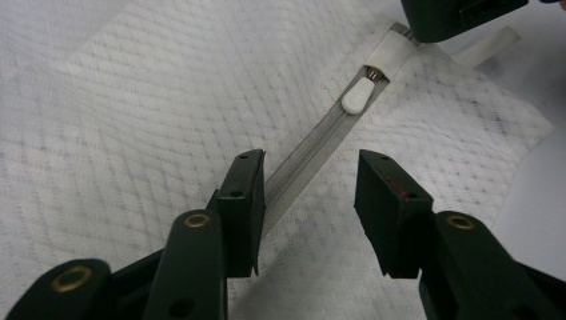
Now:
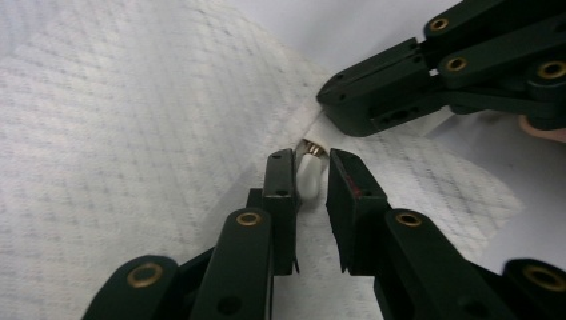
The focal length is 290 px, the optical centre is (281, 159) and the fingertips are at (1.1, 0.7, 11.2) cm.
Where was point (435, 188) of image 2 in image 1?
[476, 112]
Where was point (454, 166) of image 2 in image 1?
[493, 93]
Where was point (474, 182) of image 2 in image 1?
[512, 105]
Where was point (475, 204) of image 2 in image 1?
[510, 125]
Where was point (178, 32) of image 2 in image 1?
out of view
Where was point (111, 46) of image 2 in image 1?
out of view
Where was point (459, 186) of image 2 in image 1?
[498, 109]
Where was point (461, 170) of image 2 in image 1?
[499, 96]
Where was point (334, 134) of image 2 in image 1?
[397, 55]
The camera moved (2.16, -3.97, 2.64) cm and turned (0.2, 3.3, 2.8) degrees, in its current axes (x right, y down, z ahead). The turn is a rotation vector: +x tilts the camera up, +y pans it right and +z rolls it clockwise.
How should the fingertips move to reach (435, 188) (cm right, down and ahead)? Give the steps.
Match in image 1: (476, 112)
Lens distortion: small
Corrected for the turn = (476, 112) rotated by (-0.2, -3.3, -2.8) degrees = (450, 106)
Parallax in y = 106 - 188 = -82 px
Pixels from centre = 106 - 159 = -53 px
Depth = (focal length * move down - pixels from centre * move ahead) / parallax = (290 * (-3.97) - (-53) * 2.64) / (-82) = (-1151.3 - (-139.92)) / (-82) = -1011.38 / (-82) = 12.3 cm
Right of the camera = (x - centre x) * depth / focal length = (435 - 281) * 12.3 / 290 = 6.5 cm
Down from the camera = (y - centre y) * depth / focal length = (188 - 159) * 12.3 / 290 = 1.2 cm
From the fingertips = (right, down, depth) - fingertips = (6.5, 1.2, 12.3) - (1.1, 0.7, 11.2) = (5.4, 0.5, 1.1) cm
Between the fingers? no
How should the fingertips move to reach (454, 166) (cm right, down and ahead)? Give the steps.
Match in image 1: (493, 93)
Lens distortion: small
Corrected for the turn = (493, 93) rotated by (-0.2, -3.3, -2.8) degrees = (465, 87)
Parallax in y = 87 - 166 = -79 px
Pixels from centre = 87 - 159 = -72 px
Depth = (focal length * move down - pixels from centre * move ahead) / parallax = (290 * (-3.97) - (-72) * 2.64) / (-79) = (-1151.3 - (-190.08)) / (-79) = -961.22 / (-79) = 12.2 cm
Right of the camera = (x - centre x) * depth / focal length = (454 - 281) * 12.2 / 290 = 7.3 cm
Down from the camera = (y - centre y) * depth / focal length = (166 - 159) * 12.2 / 290 = 0.3 cm
From the fingertips = (right, down, depth) - fingertips = (7.3, 0.3, 12.2) - (1.1, 0.7, 11.2) = (6.2, -0.4, 1.0) cm
Between the fingers? no
